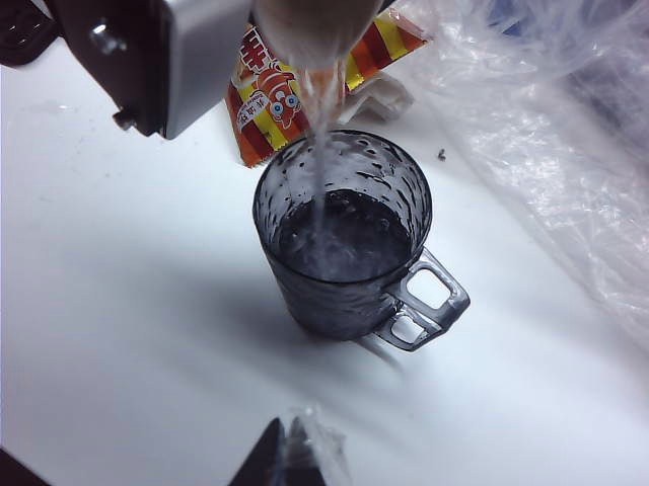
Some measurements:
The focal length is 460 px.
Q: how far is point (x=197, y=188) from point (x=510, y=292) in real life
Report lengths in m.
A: Roughly 0.211 m.
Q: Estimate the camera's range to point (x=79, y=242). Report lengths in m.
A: Roughly 0.296 m.
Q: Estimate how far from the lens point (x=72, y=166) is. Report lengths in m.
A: Roughly 0.321 m.
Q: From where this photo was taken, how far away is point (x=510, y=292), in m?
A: Roughly 0.276 m.
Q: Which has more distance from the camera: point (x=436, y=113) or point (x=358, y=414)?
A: Point (x=436, y=113).
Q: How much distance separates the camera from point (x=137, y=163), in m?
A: Roughly 0.321 m.
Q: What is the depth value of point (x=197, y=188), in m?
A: Roughly 0.311 m.
